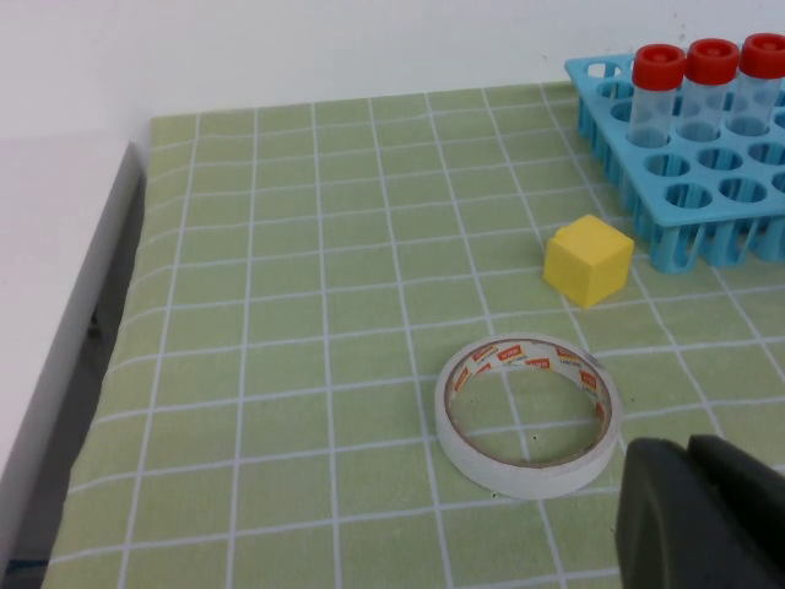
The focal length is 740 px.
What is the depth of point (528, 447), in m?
0.392
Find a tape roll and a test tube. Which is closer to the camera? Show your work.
Tape roll: pixel (557, 477), depth ~ 35.9 cm
Test tube: pixel (658, 68), depth ~ 45.8 cm
Comparison: 35.9 < 45.8
Closer to the camera: tape roll
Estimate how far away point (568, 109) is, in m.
0.656
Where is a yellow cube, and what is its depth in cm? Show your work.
Location: (590, 254)
Edge pixels: (563, 294), (613, 227)
Apparent size = sqrt((613 - 563)**2 + (294 - 227)**2) = 84 px
Physical size ~ 5.1 cm
Distance = focal length * physical size / apparent size = 740 * 5.1 / 84 = 44.9 cm
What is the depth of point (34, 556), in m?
0.425
